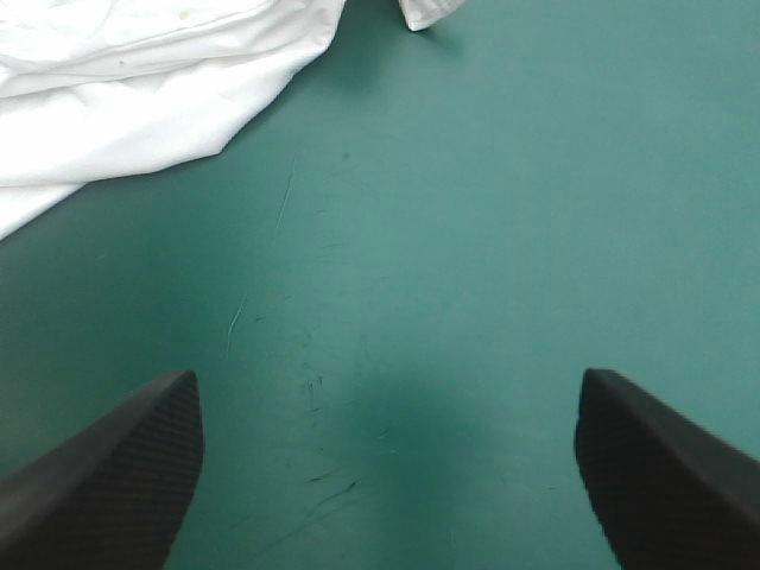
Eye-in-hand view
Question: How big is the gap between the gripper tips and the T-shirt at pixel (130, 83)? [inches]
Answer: Approximately 11.9 inches.

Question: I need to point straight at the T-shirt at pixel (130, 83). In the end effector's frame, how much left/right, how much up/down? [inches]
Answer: 5.8 inches to the left / 1.8 inches up.

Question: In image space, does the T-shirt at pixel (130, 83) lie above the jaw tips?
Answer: Yes.

